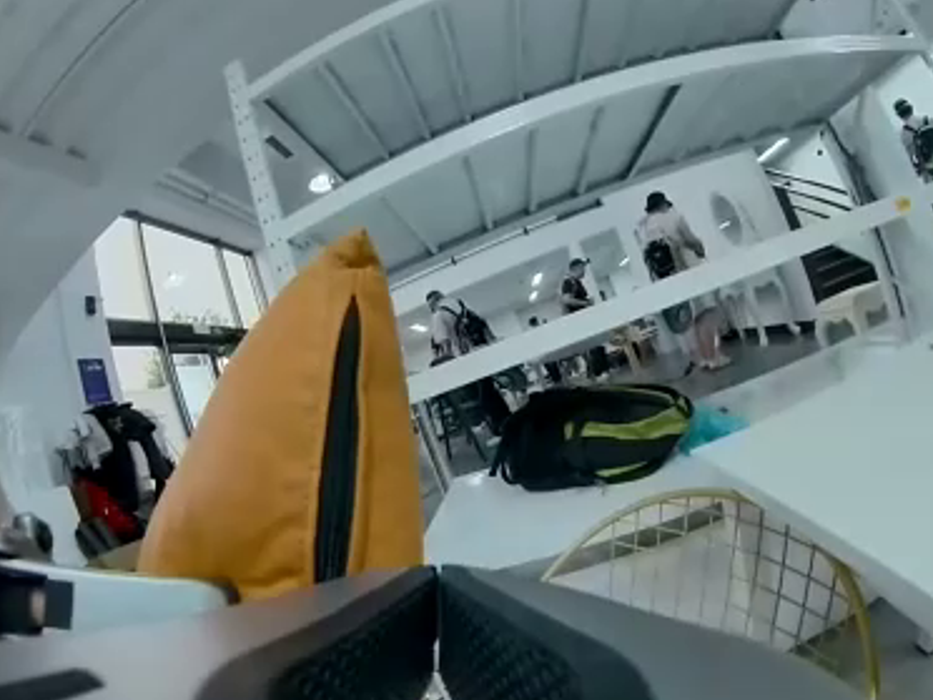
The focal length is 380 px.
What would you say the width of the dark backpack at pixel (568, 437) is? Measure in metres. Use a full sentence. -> For the dark backpack at pixel (568, 437), the width is 0.203 m.
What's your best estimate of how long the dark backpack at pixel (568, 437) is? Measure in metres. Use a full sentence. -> Judging from the image, the dark backpack at pixel (568, 437) is about 0.402 m long.
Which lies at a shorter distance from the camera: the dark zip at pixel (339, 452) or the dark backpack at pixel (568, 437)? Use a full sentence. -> In this photo, of the dark zip at pixel (339, 452) and the dark backpack at pixel (568, 437), the one closer to the camera is the dark zip.
